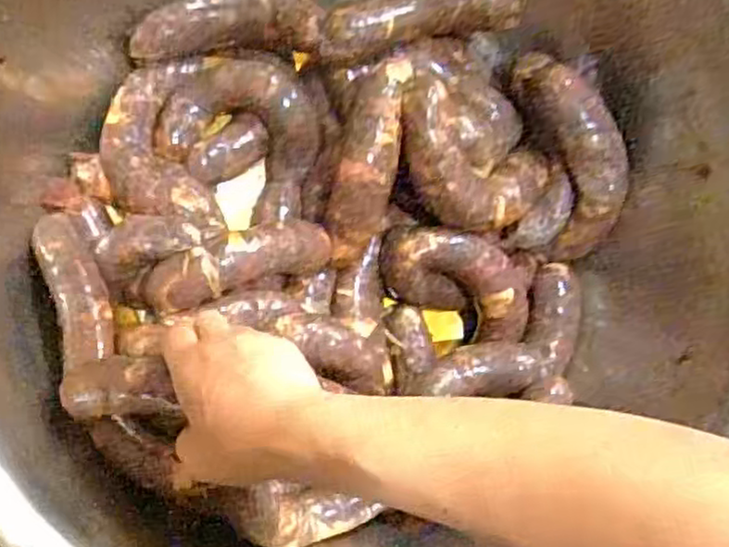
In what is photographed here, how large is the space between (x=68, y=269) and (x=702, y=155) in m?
0.444

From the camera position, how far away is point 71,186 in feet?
1.736

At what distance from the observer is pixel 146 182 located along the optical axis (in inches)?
20.37

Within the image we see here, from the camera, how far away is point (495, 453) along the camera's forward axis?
0.309m

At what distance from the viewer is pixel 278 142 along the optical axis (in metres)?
0.577

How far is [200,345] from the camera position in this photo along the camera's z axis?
408mm

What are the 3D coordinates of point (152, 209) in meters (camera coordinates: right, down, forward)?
(-0.158, -0.047, 0.514)

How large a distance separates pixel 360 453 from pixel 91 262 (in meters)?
0.276

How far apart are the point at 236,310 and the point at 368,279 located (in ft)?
0.394

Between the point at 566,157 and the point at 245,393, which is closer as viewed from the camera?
the point at 245,393

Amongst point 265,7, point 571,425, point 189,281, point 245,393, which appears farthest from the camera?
point 265,7

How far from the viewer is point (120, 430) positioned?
0.474 metres

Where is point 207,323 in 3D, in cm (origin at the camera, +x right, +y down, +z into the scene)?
(-9.9, 3.1, 43.1)

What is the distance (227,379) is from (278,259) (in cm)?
15.6

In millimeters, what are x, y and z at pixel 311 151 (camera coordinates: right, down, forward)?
(-47, -93, 582)

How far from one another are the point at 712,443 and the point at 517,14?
397 millimetres

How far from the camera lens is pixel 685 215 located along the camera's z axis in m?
0.569

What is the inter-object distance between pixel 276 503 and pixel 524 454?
222mm

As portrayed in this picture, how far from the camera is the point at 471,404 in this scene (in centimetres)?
31.9

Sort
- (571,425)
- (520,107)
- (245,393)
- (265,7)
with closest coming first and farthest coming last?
(571,425)
(245,393)
(265,7)
(520,107)

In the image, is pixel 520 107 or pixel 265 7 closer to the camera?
pixel 265 7

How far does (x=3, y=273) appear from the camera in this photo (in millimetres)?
461

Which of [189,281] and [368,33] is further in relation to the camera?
[368,33]
